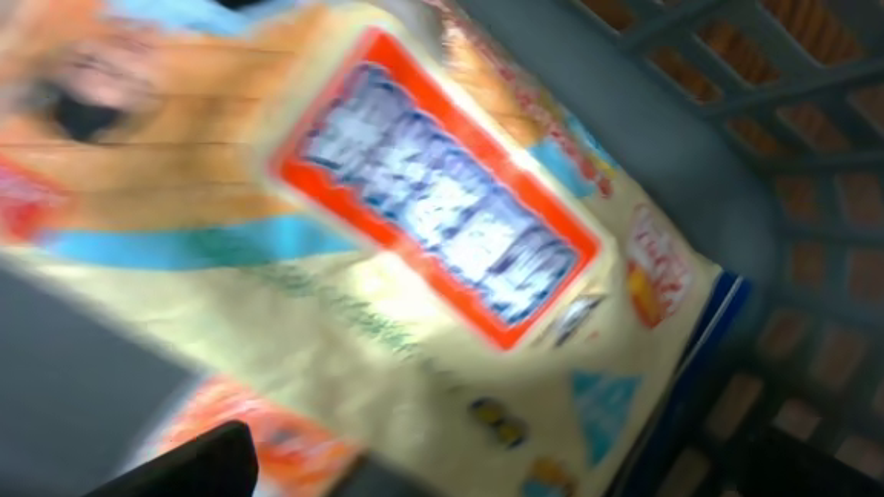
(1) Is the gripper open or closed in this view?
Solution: Open
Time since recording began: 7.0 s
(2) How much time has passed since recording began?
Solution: 7.0 s have passed since recording began.
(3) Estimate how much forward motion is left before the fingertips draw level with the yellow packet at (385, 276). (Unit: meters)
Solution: approximately 0.058 m
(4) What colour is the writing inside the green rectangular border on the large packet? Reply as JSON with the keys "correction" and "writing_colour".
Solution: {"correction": "the border is red-orange, not green", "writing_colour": "white and bluish-purple"}
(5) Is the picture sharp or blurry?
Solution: Blurry
